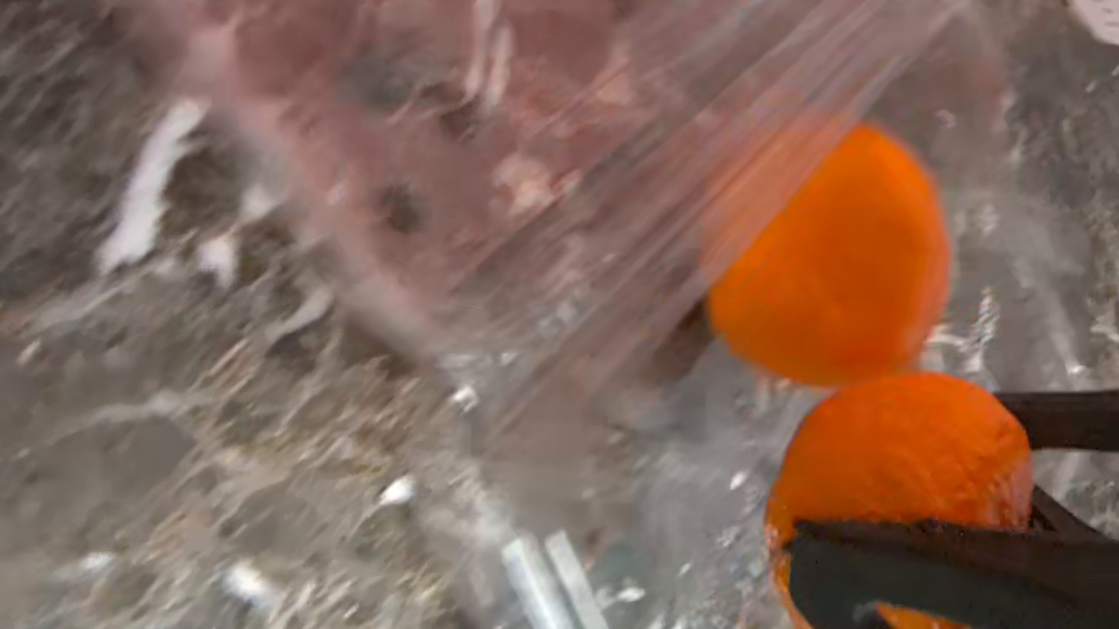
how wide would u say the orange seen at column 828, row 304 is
5.2 cm
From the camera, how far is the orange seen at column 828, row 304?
22.0 cm
